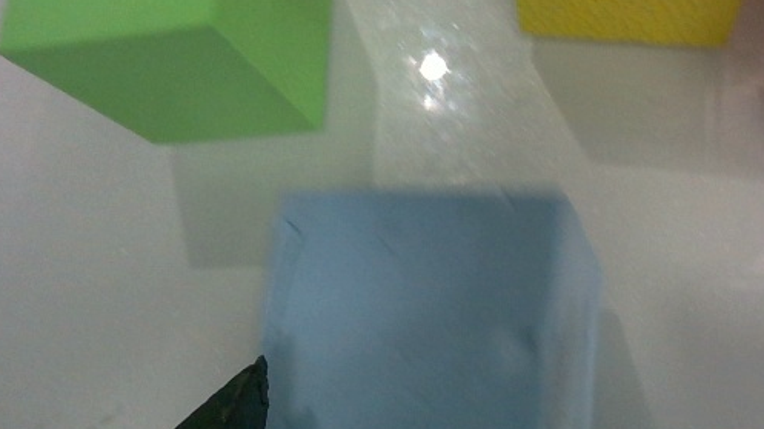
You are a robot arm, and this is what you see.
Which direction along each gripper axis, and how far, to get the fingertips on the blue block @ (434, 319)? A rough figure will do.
10 millimeters left, 4 millimeters up and 10 millimeters forward

